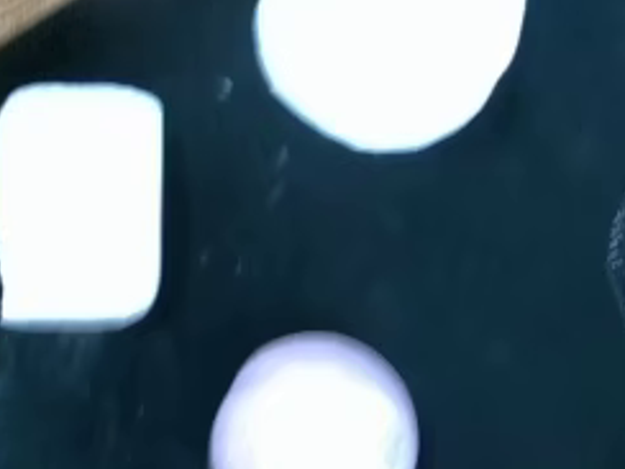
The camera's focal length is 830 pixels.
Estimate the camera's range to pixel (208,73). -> I'd estimate 13.2in.
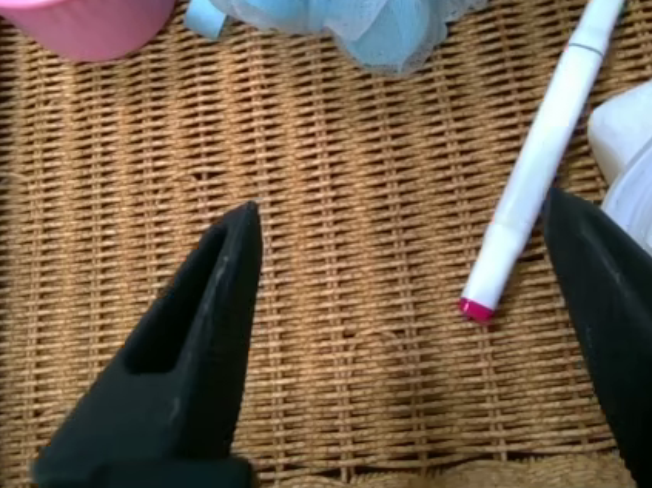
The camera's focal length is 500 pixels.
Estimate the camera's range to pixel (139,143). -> I'd estimate 9.6in.
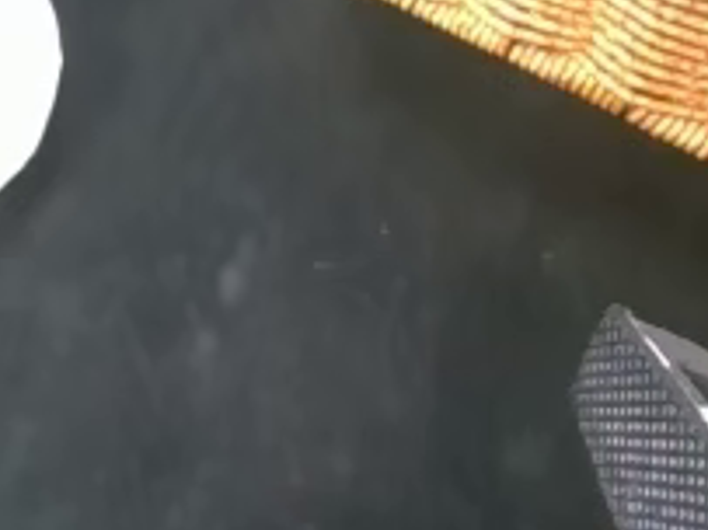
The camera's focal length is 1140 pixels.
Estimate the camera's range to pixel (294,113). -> I'd estimate 11.9in.
